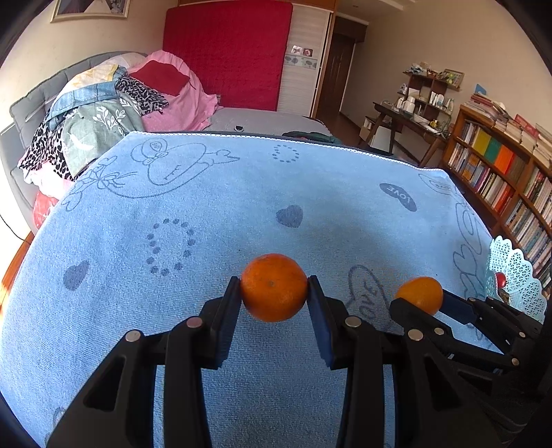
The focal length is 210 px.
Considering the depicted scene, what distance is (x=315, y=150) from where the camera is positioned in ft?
1.269

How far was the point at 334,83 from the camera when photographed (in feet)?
13.769

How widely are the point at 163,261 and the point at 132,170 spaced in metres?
0.177

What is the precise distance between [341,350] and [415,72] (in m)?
2.887

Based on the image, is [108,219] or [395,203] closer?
[108,219]

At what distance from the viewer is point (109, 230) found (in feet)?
0.571

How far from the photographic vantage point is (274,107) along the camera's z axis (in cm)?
259.4

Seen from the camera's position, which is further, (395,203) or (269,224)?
(395,203)

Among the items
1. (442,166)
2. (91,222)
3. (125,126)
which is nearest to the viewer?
(91,222)

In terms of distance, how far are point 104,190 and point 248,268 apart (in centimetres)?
24.4

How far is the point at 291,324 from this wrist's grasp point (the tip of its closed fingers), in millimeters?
45

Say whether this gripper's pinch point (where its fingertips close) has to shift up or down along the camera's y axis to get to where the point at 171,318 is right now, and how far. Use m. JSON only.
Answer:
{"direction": "down", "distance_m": 0.033}

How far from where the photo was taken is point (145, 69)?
1041 mm

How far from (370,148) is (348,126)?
4.852ft

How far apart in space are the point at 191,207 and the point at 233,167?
98 millimetres

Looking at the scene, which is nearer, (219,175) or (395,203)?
(219,175)

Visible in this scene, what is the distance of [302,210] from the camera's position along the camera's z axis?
0.243m

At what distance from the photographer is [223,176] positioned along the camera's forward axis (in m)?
0.265

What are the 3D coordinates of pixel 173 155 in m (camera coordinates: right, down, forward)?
(-0.155, -0.111, 0.287)

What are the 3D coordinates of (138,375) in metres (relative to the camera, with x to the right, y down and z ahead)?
(-0.044, 0.048, 0.045)

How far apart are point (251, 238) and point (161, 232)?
3.53 inches

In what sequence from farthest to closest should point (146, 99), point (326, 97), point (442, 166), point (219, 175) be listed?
point (326, 97) → point (442, 166) → point (146, 99) → point (219, 175)

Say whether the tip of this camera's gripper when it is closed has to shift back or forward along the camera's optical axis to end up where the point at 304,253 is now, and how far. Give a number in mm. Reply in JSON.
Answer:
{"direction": "forward", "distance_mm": 70}

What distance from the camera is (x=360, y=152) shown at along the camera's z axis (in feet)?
1.401

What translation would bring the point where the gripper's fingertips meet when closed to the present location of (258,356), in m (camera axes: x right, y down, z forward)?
(-0.011, 0.055, -0.002)

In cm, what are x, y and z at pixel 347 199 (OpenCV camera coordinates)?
(10.1, -3.9, 27.7)

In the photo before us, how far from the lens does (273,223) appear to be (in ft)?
0.723
